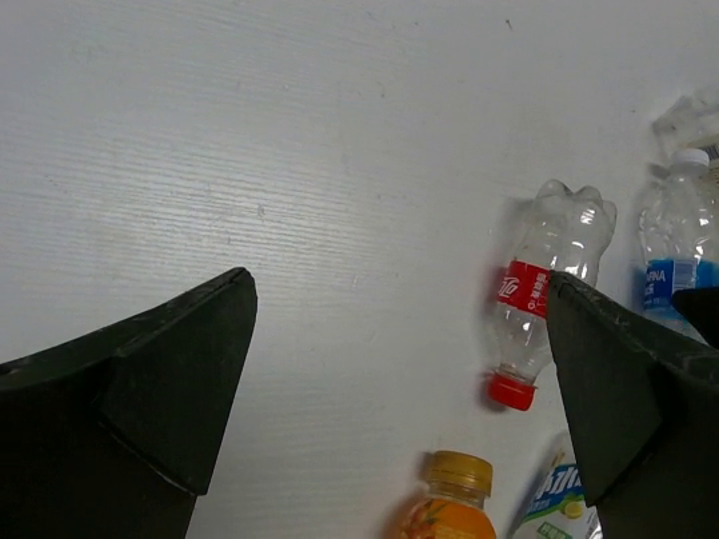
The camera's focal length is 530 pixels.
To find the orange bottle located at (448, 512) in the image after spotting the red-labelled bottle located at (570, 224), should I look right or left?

Left.

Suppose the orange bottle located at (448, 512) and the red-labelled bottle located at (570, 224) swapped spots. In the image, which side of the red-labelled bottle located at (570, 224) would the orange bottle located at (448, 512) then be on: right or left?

Right.

